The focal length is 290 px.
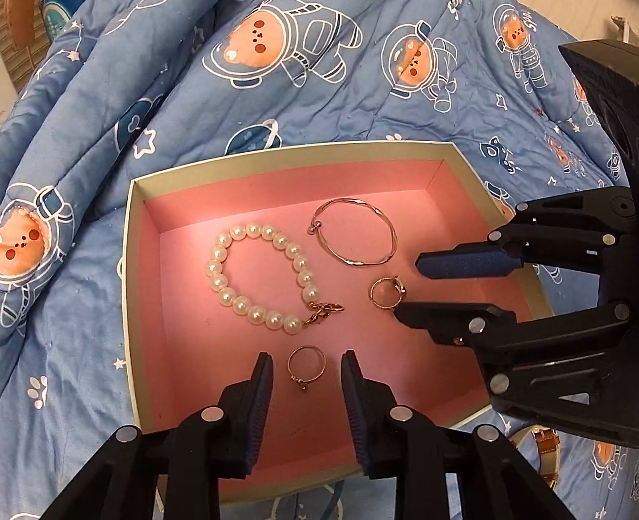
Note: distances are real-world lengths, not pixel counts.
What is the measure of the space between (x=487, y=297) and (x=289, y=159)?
0.15 metres

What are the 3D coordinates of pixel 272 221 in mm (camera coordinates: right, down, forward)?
(-28, -24, 176)

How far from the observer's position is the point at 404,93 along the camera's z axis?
0.23 m

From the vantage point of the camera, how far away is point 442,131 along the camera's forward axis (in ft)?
0.83

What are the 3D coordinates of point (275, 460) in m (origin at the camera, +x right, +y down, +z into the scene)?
(-0.020, 0.094, 0.113)

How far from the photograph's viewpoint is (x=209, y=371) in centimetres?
12.9

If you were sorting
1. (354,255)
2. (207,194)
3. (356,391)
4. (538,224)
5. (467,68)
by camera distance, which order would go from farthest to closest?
(467,68) > (354,255) > (207,194) > (538,224) > (356,391)

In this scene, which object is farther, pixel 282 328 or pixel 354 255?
pixel 354 255

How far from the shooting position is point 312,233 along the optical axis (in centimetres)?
17.5

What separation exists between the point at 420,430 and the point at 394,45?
265mm

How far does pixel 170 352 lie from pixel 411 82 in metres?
0.28

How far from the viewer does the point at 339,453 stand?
0.12 meters

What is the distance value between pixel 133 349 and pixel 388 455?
9.3cm

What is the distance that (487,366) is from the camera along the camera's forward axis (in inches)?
3.50

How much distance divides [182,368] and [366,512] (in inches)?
4.68

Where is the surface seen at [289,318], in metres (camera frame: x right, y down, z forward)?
(-0.015, 0.030, 0.145)

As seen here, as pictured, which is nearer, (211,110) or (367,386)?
(367,386)

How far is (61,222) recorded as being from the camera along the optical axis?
12.1 centimetres

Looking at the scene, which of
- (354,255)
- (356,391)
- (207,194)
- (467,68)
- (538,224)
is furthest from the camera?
(467,68)

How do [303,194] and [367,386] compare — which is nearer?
[367,386]

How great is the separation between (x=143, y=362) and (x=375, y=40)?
266mm

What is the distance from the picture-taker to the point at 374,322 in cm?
15.5

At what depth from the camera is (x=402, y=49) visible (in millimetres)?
198
